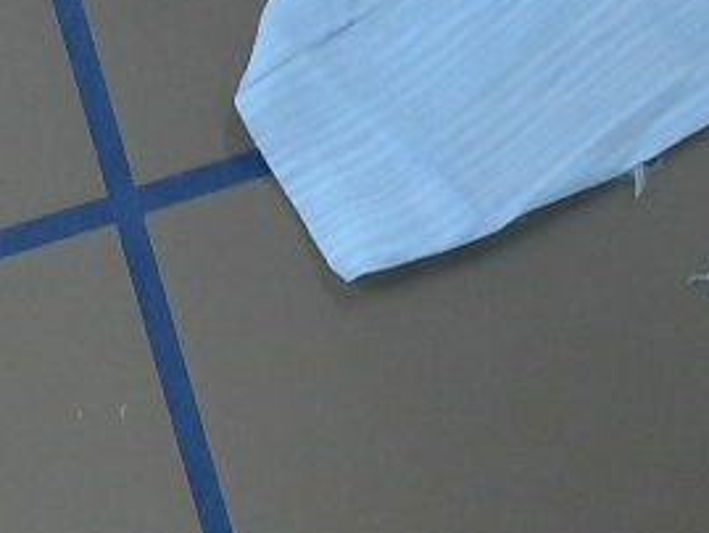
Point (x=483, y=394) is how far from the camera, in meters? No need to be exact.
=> 0.42
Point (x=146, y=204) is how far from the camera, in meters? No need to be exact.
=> 0.42
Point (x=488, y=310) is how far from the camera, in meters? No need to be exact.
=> 0.42
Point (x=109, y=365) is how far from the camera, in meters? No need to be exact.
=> 0.42
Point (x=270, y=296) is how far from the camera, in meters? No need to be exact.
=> 0.42
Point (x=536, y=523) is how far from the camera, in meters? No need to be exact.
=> 0.41
